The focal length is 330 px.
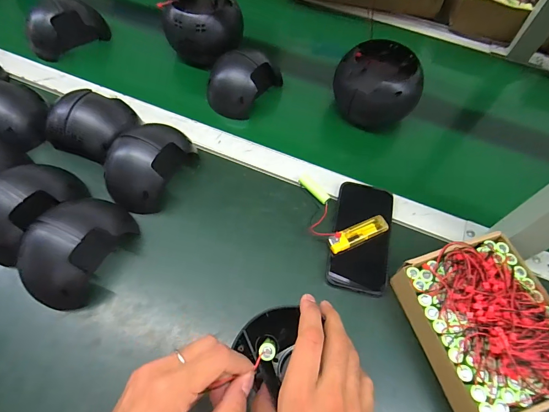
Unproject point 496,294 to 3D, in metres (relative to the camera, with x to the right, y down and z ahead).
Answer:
(0.223, 0.089, 0.332)

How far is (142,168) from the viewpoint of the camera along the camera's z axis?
1.351ft

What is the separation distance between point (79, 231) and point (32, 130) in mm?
226

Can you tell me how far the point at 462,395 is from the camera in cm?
31.1

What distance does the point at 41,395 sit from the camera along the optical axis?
0.329 meters

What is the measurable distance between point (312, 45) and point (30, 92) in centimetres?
54.3

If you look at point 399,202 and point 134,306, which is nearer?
point 134,306

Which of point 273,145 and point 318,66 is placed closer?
point 273,145

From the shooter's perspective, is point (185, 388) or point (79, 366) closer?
point (185, 388)

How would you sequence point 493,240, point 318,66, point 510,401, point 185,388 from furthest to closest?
point 318,66 > point 493,240 > point 510,401 > point 185,388

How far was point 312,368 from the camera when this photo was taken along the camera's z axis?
0.250 metres

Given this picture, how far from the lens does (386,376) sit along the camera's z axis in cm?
35.2

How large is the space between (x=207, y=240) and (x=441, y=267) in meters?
0.274

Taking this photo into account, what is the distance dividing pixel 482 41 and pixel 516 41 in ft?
0.193

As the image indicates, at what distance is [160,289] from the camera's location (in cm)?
39.4

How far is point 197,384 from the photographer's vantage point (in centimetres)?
23.0

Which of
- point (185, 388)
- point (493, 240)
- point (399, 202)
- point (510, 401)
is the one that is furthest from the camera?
point (399, 202)

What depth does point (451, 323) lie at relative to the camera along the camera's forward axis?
33.5 cm

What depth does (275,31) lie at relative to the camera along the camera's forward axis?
28.98 inches

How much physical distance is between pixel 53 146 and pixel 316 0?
58.5 cm

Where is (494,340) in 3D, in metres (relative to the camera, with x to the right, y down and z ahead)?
(0.206, 0.126, 0.310)

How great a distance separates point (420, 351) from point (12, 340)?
426 millimetres

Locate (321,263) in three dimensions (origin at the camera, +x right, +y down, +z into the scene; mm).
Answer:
(58, 70, 404)
